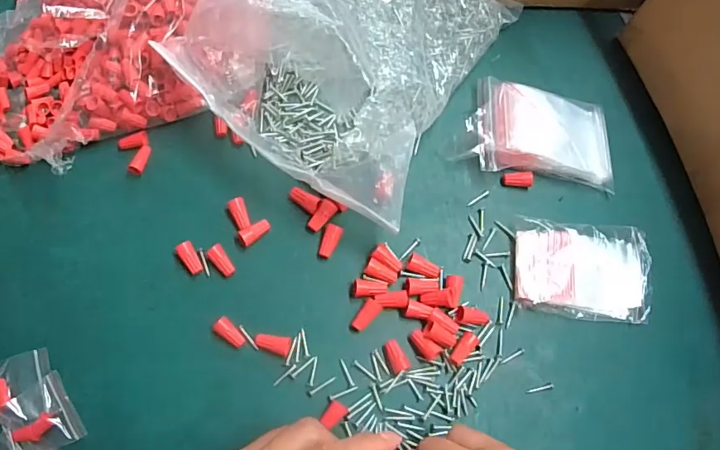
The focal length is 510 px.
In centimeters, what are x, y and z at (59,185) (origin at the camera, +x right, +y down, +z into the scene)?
(-23.4, -3.4, 34.9)

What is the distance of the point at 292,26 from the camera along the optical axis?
1.251 ft

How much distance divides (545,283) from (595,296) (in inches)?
1.75

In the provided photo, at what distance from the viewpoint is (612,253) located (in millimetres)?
357

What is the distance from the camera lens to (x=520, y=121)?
0.378m

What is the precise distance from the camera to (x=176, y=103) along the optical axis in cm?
36.7

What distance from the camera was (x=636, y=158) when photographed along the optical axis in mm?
407

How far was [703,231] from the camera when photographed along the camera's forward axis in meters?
0.387

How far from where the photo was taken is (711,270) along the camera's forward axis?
0.374 metres

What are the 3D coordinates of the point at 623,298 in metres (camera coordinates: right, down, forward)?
(0.203, 0.054, 0.350)

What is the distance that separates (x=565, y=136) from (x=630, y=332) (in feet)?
0.535

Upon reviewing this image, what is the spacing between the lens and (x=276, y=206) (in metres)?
0.355

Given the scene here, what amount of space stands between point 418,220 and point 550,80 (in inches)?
7.36

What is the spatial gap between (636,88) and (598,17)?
0.087 metres

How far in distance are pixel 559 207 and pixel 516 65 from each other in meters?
0.134

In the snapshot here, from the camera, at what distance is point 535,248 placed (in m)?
0.356

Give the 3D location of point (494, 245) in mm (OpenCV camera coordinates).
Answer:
(98, 14, 361)
